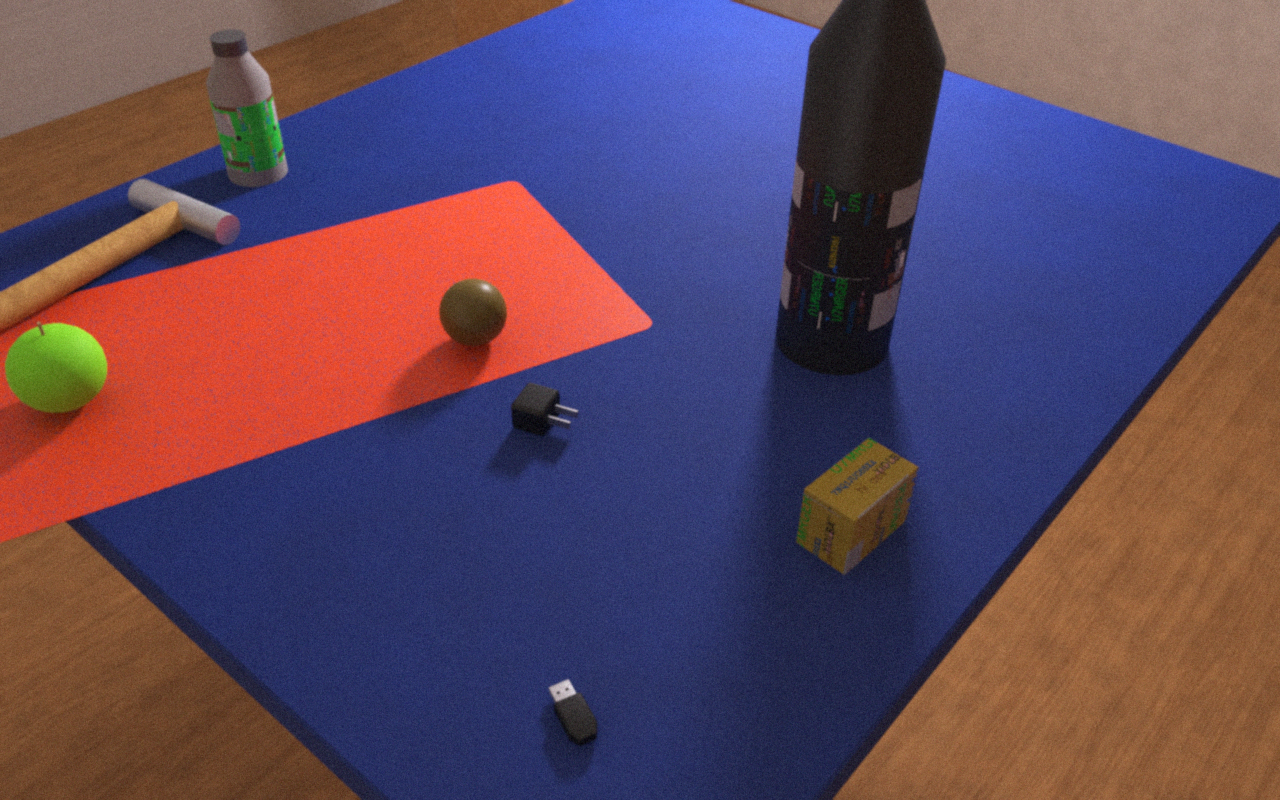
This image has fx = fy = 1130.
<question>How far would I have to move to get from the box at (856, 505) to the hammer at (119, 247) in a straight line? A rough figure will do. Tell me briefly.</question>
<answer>Close to 64cm.</answer>
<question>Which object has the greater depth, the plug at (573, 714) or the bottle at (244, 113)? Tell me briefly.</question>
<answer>It's the bottle.</answer>
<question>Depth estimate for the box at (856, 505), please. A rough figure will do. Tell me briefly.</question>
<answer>Its depth is about 68cm.</answer>
